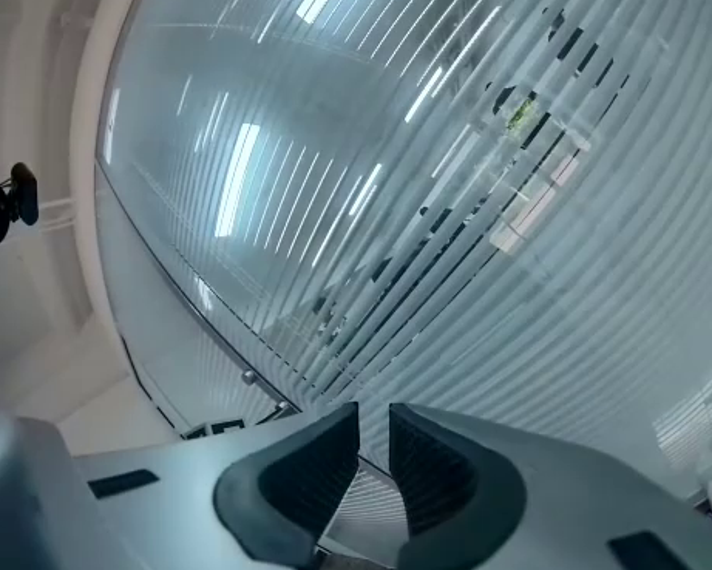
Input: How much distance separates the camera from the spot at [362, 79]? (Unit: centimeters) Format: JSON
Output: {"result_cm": 20.6}
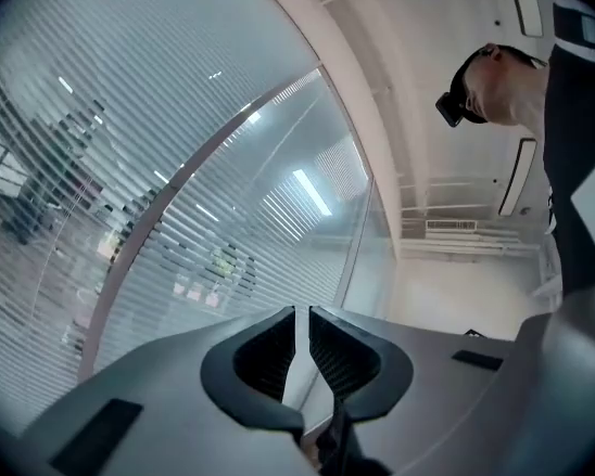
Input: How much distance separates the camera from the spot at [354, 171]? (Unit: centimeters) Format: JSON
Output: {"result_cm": 105.9}
